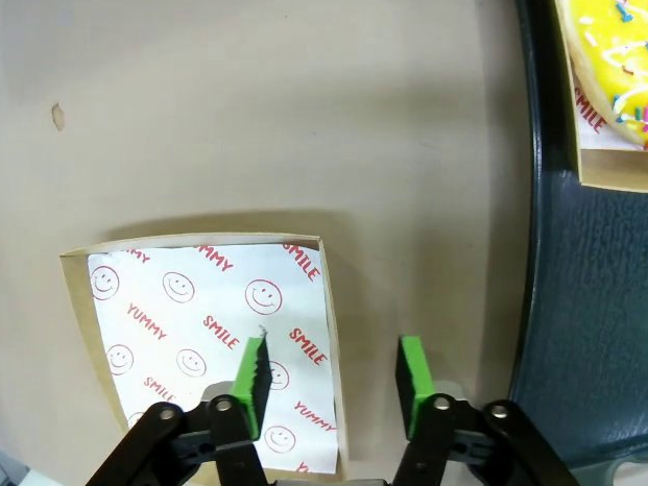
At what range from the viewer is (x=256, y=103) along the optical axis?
145 mm

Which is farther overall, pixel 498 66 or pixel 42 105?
pixel 42 105

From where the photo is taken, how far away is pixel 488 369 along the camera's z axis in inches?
6.34

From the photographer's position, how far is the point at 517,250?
145 mm

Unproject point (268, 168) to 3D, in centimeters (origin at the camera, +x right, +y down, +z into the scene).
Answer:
(-2.3, -3.1, 15.2)

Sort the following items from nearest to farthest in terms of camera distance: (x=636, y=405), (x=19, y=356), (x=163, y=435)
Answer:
(x=163, y=435)
(x=636, y=405)
(x=19, y=356)

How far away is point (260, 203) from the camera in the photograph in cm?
15.7

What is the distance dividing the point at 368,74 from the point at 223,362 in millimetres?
146

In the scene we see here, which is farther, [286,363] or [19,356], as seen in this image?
[19,356]

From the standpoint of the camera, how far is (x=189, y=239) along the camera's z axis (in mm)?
157

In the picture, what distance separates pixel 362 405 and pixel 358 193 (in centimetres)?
10.5

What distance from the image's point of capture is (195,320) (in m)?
0.17

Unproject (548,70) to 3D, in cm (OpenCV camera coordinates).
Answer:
(8.4, -6.6, 11.5)

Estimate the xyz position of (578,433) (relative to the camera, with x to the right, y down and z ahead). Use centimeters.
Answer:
(14.3, 10.6, 15.9)

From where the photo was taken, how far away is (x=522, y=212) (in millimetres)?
140

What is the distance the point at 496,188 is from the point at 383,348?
86 mm

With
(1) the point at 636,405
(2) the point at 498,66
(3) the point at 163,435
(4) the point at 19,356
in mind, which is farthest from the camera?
(4) the point at 19,356

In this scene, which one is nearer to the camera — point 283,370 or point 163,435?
point 163,435

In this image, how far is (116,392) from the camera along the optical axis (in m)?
0.18

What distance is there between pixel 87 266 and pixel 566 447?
27.8 cm

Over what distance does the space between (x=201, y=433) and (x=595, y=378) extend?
0.595ft

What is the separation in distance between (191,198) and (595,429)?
0.809 ft

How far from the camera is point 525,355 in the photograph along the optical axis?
0.482ft
